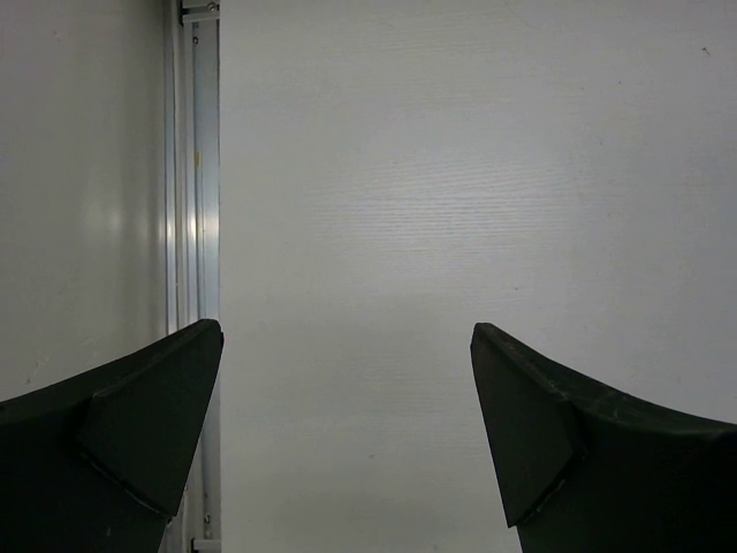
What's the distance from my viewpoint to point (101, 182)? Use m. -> 0.408
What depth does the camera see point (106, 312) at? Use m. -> 0.409
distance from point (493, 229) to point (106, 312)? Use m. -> 0.375
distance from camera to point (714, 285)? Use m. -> 0.427
